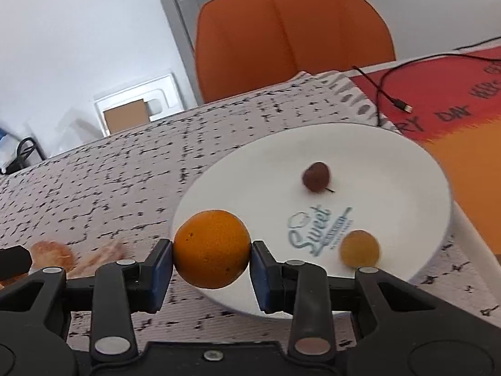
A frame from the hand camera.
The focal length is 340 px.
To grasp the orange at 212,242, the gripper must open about 3 cm.
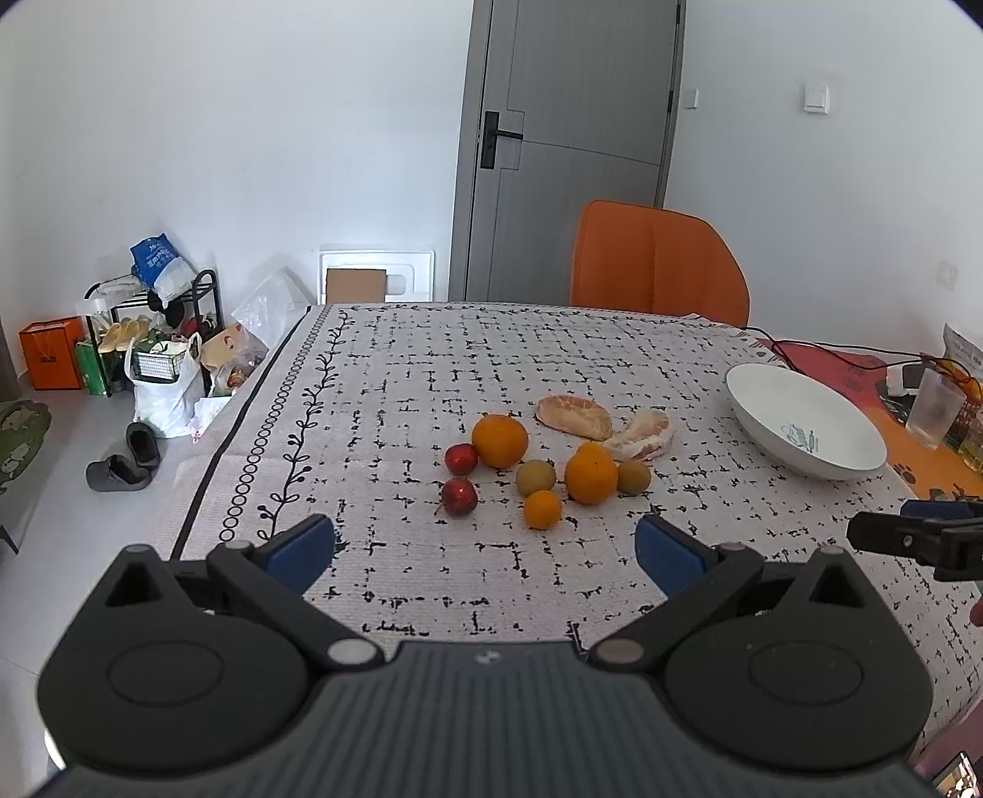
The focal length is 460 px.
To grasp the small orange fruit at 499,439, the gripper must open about 4 cm.
